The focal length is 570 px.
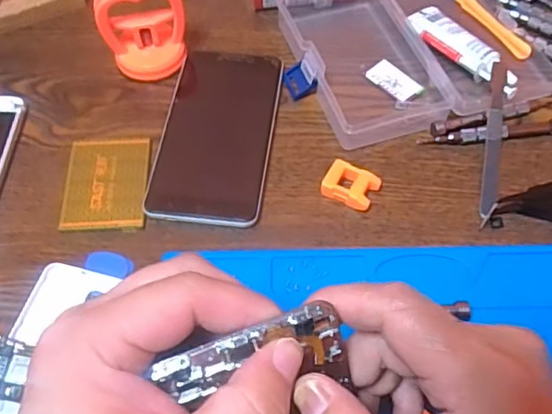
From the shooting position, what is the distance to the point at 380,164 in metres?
0.40

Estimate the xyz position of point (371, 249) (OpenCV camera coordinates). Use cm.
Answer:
(6.2, 2.8, 36.6)

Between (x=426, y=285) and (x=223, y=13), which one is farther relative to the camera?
(x=223, y=13)

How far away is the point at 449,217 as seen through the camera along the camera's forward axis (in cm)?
38.0

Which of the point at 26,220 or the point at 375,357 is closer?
the point at 375,357

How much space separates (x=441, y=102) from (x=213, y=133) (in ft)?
0.56

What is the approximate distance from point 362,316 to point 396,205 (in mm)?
195

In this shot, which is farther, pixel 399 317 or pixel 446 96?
pixel 446 96

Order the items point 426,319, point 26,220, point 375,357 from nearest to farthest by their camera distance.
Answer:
point 426,319 → point 375,357 → point 26,220

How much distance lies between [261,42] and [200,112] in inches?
3.73

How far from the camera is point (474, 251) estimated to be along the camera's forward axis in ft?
1.19

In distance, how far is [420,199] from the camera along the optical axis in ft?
1.27

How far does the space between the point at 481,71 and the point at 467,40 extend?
1.27 inches

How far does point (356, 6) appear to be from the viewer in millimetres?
494

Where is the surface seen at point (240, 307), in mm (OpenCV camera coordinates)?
(-12, 35, 196)

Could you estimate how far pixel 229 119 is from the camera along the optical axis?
0.42m

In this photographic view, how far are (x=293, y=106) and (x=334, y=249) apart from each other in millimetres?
124

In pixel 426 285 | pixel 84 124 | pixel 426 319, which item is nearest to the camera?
pixel 426 319

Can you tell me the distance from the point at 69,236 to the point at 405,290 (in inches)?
9.91

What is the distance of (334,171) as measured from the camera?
38.6 cm

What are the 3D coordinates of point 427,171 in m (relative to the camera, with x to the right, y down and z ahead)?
(0.106, -0.024, 0.400)

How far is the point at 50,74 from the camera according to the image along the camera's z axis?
0.46 m

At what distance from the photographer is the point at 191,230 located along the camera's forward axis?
1.234ft
